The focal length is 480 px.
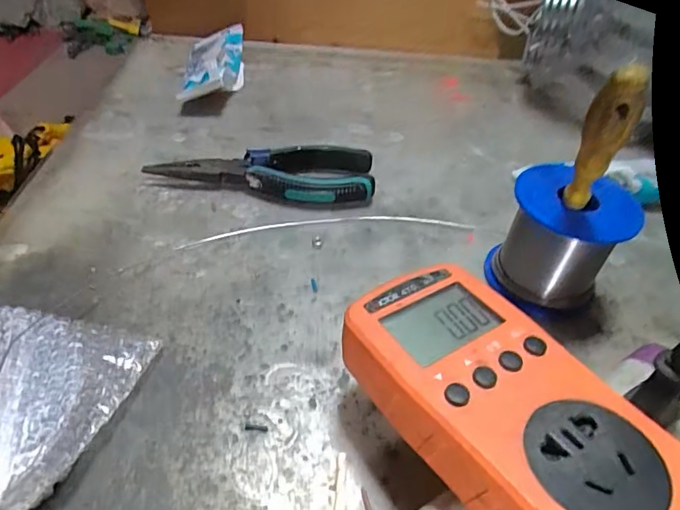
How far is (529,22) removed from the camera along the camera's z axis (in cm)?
48.4

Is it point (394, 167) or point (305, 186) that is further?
point (394, 167)

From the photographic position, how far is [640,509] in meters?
0.139

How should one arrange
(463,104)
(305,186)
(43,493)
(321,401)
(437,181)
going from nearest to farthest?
(43,493) → (321,401) → (305,186) → (437,181) → (463,104)

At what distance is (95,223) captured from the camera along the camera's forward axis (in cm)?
30.7

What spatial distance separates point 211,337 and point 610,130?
0.210 m

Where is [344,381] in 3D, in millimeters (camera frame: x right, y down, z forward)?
(2, 62, 238)

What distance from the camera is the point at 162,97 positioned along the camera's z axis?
1.374 feet

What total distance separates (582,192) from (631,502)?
0.151 m

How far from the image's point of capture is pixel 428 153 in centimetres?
39.7

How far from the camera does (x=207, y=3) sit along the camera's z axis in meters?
0.619

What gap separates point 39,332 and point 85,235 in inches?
3.60

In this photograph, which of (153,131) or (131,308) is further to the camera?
(153,131)

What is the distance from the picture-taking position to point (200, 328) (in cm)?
25.5

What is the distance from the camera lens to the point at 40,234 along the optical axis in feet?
0.976

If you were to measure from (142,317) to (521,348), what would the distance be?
18.9 cm

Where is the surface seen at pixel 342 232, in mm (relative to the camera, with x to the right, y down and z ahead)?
(2, -15, 320)

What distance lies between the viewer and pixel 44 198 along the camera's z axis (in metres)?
0.323

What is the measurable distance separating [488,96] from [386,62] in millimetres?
119

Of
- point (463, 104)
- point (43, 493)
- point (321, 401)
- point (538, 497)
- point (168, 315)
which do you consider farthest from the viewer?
point (463, 104)

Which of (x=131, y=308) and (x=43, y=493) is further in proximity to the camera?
(x=131, y=308)

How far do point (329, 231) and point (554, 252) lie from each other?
5.39 inches

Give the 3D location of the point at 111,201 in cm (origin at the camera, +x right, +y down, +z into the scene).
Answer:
(-15.3, -3.6, 32.3)
